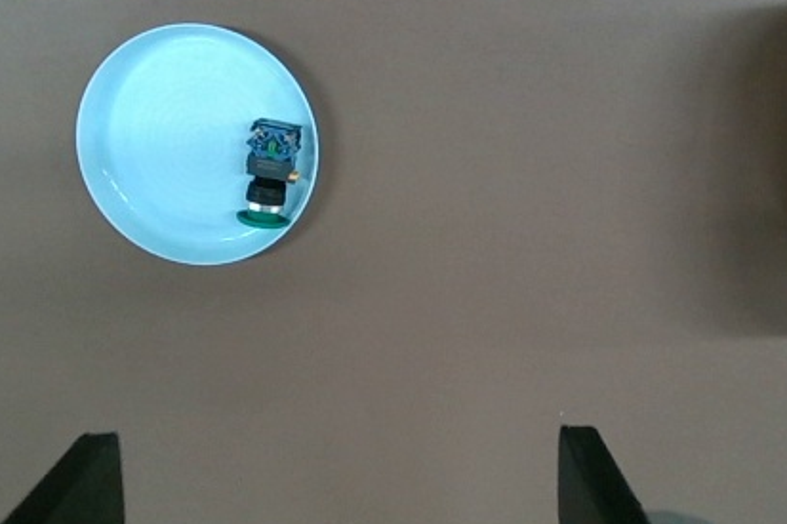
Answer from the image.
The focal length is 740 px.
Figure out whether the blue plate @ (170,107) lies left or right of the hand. left
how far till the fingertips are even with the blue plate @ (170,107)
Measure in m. 0.405
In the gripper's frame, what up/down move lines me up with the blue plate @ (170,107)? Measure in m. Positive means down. -0.069
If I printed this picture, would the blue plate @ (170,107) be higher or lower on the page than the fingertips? higher
